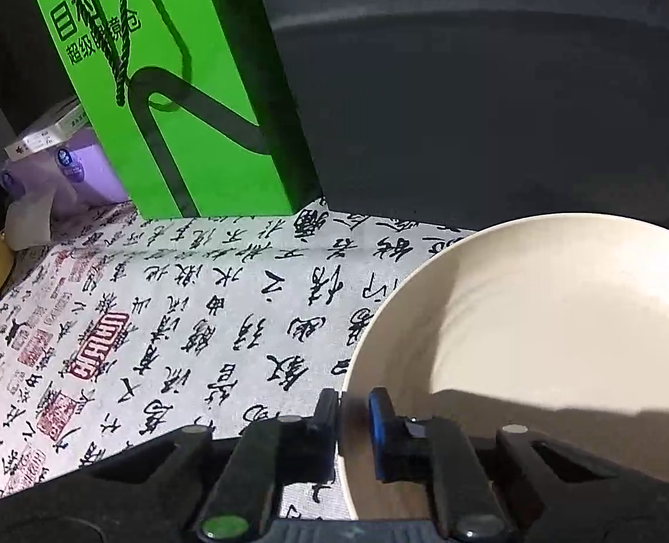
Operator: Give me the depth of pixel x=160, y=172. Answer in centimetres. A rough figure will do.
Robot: 33 centimetres.
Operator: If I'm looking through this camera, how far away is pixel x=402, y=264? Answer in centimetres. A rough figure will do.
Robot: 24 centimetres.
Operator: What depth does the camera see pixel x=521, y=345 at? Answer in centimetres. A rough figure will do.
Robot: 18 centimetres.
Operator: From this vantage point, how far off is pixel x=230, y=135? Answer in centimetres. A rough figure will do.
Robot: 28 centimetres.
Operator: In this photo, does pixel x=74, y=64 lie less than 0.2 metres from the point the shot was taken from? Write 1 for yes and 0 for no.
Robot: 0
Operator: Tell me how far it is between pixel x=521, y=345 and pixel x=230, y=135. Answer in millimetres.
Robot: 221 millimetres.
